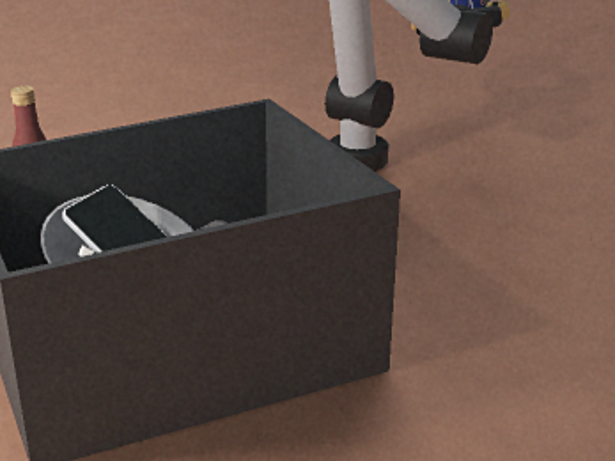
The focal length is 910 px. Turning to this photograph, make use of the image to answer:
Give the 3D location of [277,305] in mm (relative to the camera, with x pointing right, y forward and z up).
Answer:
(-30, 920, -75)

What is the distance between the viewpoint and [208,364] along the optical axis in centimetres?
91.2

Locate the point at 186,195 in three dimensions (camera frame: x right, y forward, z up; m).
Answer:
(-0.152, 1.157, 0.044)

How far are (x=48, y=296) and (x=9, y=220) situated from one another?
0.30 m

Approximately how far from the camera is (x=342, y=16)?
1.36m

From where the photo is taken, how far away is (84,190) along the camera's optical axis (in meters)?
1.08

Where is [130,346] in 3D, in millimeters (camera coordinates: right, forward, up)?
(-168, 859, -111)

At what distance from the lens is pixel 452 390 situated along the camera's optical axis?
100.6cm

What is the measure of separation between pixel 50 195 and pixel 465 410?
524mm

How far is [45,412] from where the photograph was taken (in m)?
0.84

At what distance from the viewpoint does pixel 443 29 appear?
1383 mm

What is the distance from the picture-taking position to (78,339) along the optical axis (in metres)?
0.83

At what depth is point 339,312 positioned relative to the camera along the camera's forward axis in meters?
0.96

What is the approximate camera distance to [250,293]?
0.90m

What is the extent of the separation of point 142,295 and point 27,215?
0.979 ft
